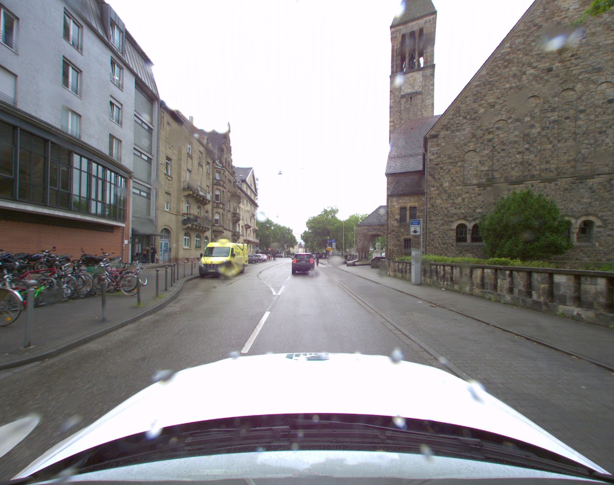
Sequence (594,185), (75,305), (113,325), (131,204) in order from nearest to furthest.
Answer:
(113,325), (75,305), (594,185), (131,204)

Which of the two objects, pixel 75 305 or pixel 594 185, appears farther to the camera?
pixel 594 185

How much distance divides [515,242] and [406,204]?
901 centimetres

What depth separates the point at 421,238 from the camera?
22.9 m

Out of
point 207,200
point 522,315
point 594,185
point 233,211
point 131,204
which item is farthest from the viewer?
point 233,211

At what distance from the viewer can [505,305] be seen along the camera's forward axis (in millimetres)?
7526

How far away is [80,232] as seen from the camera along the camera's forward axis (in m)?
16.4

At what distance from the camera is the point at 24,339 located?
4281mm

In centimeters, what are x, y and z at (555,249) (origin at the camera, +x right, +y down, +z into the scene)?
(1444, 43, 1552)

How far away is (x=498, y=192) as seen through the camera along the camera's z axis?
62.1ft

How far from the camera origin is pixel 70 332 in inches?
183

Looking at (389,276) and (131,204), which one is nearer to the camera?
(389,276)

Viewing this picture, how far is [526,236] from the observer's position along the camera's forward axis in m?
18.0

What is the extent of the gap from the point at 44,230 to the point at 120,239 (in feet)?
19.7

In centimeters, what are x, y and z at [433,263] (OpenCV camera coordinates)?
(578, 97, 1220)

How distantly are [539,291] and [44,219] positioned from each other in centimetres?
2158

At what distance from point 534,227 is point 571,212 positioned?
4.17 m

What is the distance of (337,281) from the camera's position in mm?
14919

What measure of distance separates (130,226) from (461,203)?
2584 centimetres

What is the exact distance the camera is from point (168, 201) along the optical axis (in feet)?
90.7

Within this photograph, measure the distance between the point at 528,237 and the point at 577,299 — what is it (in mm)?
12805

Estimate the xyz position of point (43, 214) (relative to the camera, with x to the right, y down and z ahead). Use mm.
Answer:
(-13848, -1405, 13708)

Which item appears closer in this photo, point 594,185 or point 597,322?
point 597,322
